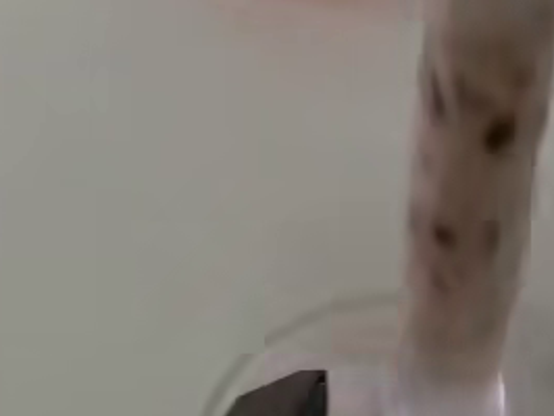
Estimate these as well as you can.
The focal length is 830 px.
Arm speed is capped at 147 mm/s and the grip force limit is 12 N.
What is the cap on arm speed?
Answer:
147 mm/s
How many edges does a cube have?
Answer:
Twelve edges
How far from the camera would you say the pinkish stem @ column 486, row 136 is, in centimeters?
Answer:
It's about 7 cm away.
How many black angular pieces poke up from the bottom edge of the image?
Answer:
Just one
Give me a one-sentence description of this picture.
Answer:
A blurry close-up shows a pinkish, dark-spotted upright shape on the right against a plain grey background, with a faint curved edge and a black angular tip at the bottom.
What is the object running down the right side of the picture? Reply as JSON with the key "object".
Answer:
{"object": "pinkish column with dark spots"}
